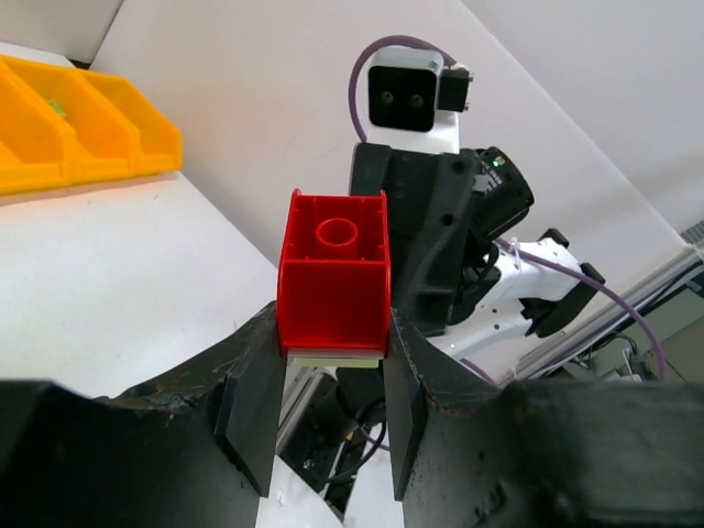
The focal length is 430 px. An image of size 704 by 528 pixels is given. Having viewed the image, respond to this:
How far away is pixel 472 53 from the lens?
0.680 meters

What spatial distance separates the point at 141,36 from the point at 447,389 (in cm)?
97.7

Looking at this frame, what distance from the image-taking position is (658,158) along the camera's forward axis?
66.0 centimetres

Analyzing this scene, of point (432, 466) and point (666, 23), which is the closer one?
point (432, 466)

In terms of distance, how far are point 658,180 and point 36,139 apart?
889mm

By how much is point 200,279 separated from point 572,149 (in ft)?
2.023

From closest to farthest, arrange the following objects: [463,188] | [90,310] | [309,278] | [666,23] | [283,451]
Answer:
[309,278] → [463,188] → [90,310] → [283,451] → [666,23]

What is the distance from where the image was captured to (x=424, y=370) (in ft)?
0.290

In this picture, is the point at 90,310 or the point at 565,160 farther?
the point at 565,160

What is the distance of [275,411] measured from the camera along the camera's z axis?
128 mm

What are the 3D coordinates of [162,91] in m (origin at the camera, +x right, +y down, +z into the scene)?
(-0.375, -0.348, 0.847)

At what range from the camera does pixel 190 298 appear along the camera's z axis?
23.96 inches

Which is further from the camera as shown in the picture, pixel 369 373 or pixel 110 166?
pixel 110 166

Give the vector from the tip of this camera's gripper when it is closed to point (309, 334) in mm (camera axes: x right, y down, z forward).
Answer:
(-7, 3, -21)

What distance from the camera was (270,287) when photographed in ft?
2.547

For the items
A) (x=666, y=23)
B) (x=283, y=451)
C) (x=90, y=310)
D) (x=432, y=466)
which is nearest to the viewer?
(x=432, y=466)

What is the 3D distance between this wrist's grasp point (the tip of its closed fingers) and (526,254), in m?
0.364

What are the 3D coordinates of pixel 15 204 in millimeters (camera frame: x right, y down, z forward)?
(-397, -75, 504)

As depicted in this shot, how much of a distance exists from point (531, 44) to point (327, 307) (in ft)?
2.298

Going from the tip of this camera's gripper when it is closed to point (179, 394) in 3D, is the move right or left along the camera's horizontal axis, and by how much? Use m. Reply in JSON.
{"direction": "left", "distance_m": 0.023}

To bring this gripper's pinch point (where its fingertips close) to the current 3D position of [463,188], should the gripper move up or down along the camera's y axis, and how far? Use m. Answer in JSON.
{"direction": "up", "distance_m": 0.059}

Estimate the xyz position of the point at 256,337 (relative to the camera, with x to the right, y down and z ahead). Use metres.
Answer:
(-0.024, 0.018, 0.110)

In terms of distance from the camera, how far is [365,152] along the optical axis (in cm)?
24.7

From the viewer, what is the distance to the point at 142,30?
0.820 metres

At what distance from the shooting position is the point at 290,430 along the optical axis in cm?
56.2

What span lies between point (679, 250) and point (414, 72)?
66.5 cm

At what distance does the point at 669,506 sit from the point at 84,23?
1043mm
